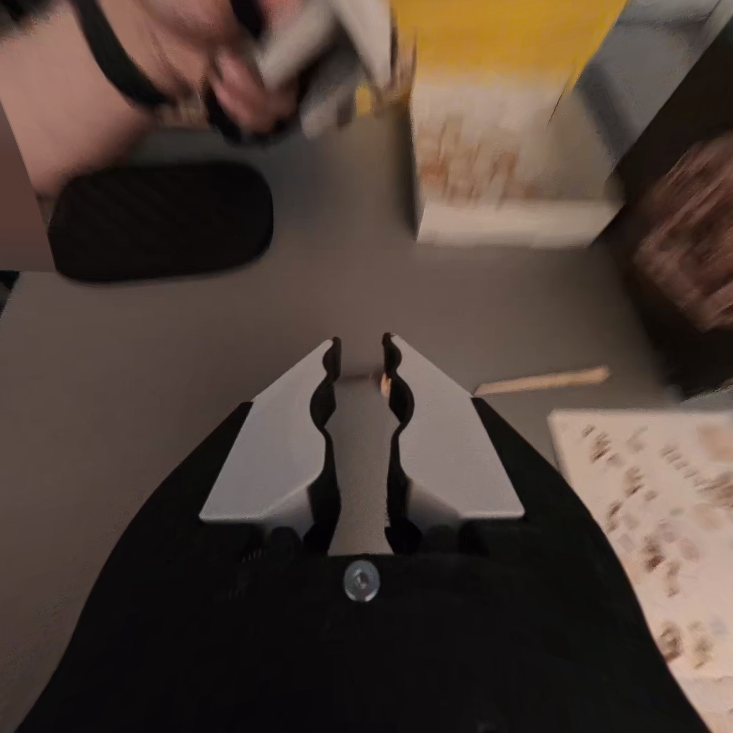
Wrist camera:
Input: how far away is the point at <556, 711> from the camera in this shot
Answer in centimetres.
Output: It's roughly 3.8 centimetres from the lens.
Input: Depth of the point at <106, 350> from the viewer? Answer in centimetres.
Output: About 23.5 centimetres.
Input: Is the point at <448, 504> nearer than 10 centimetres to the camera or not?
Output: yes
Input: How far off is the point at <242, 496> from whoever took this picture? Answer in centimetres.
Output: 6.7 centimetres from the camera.
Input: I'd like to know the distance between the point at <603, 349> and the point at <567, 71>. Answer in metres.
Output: Roughly 0.308 metres in a straight line.
